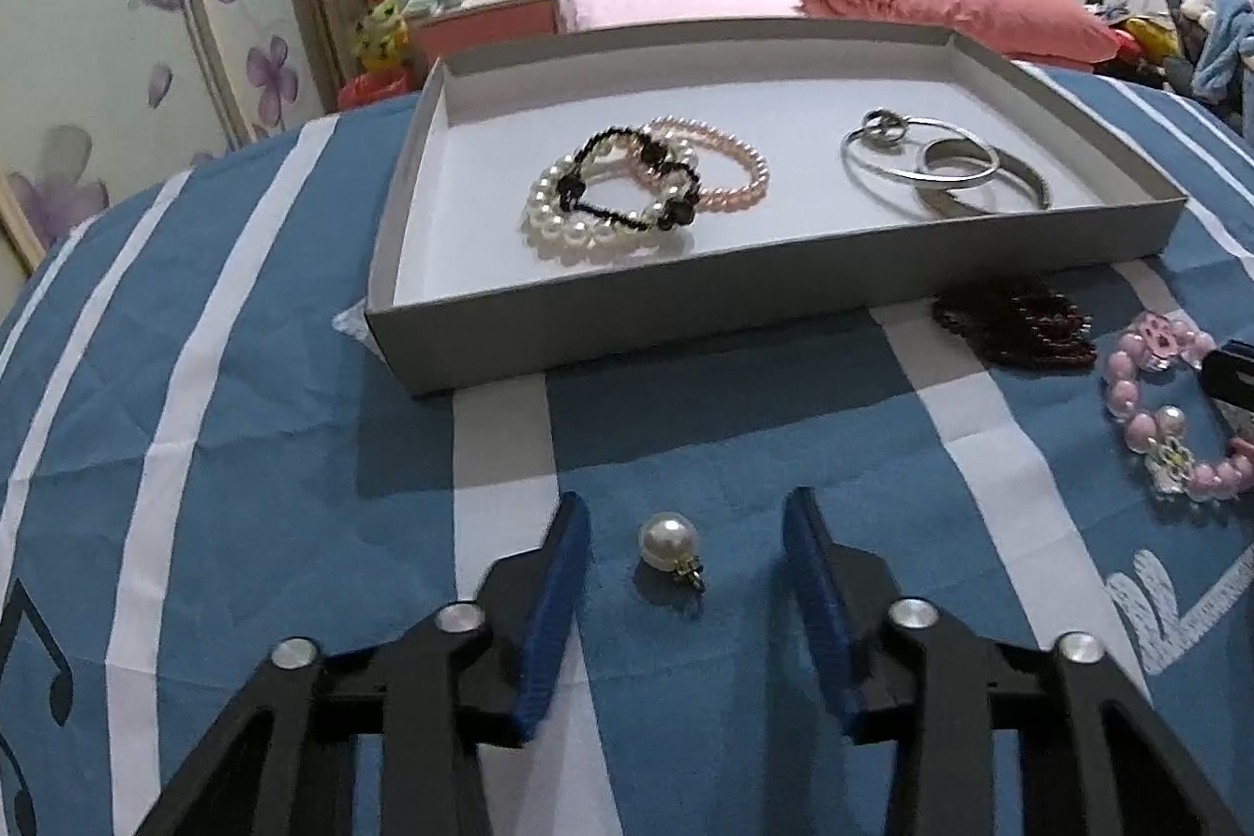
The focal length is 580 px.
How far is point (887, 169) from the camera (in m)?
0.22
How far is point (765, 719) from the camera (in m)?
0.10
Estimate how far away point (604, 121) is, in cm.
26.0
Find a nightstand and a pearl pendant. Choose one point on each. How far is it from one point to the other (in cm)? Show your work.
Nightstand: pixel (493, 16), depth ≈ 150.3 cm
Pearl pendant: pixel (670, 540), depth ≈ 12.0 cm
Offset in the image plane ≈ 126.3 cm
Depth offset = 150.3 - 12.0 = 138.3 cm
Total distance = √(offset in the image plane² + depth offset²) = √(126.3² + 138.3²) = 187.3 cm
